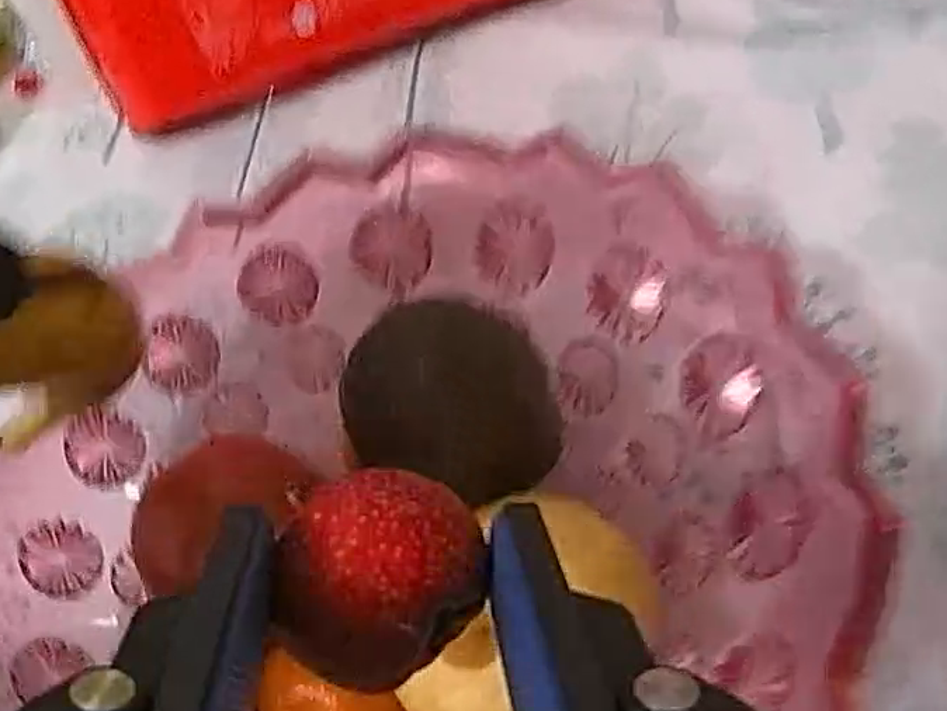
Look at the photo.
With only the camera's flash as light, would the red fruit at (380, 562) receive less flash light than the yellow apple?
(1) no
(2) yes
(1) no
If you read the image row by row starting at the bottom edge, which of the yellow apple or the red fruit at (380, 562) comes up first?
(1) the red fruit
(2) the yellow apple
(2) the yellow apple
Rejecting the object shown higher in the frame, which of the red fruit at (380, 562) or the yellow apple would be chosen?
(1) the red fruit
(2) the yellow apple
(2) the yellow apple
